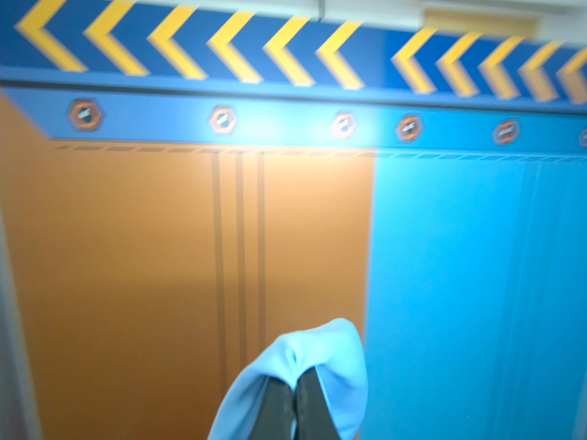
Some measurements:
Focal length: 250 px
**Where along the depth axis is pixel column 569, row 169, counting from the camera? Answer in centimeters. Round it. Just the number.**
49

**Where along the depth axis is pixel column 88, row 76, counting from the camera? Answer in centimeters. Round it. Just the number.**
36

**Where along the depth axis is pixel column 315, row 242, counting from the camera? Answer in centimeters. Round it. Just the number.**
45

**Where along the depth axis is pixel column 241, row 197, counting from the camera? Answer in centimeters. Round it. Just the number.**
42

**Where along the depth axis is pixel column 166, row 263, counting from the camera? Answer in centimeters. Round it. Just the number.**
42

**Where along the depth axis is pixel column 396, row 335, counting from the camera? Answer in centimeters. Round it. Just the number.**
51

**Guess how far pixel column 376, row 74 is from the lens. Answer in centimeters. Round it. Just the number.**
41

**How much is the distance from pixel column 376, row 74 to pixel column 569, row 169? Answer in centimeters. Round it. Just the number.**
45

